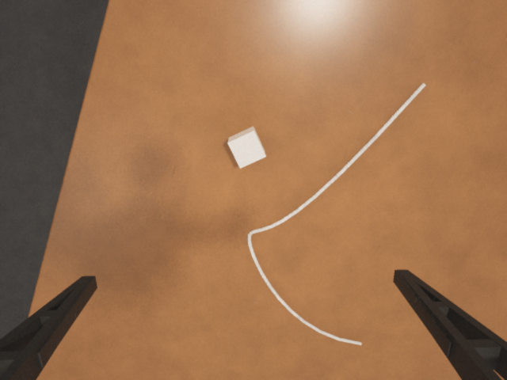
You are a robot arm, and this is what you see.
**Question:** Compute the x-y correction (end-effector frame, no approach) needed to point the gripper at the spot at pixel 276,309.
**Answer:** 3.8 centimetres to the right and 21.1 centimetres down to line up with the spot at pixel 276,309.

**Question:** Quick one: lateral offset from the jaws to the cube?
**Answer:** It's 0.2 centimetres to the right.

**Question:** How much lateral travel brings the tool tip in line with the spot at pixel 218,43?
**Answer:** It's 2.5 centimetres to the left.

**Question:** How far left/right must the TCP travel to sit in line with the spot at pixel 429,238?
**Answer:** For the spot at pixel 429,238: 21.7 centimetres to the right.

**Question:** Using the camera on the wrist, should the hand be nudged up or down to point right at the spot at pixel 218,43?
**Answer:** Shift up.

